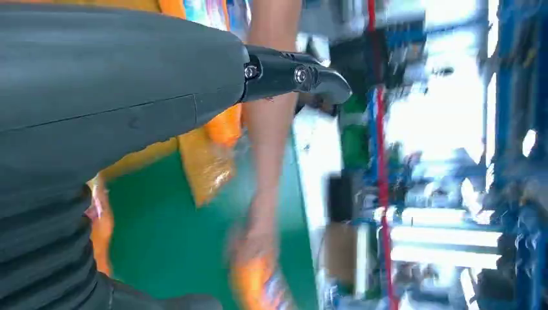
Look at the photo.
Depth ordering question: point [337, 212] in front of point [116, 270] relative to the camera?
No.
Checking: how far is point [116, 270] from point [337, 212]?
About 918 mm.
